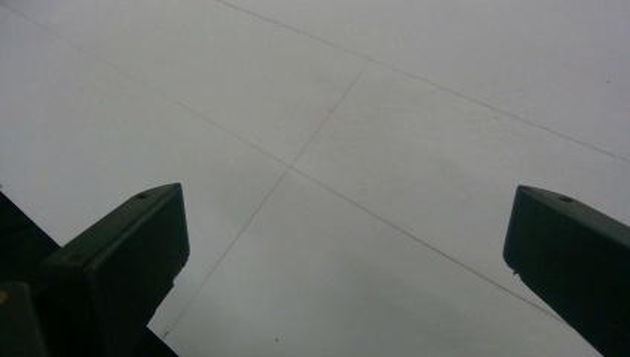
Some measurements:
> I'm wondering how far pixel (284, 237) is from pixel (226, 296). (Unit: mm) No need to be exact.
41
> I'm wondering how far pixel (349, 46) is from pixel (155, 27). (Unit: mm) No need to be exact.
157
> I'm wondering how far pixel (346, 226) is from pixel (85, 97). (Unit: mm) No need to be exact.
209
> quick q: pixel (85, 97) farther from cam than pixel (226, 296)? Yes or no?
yes
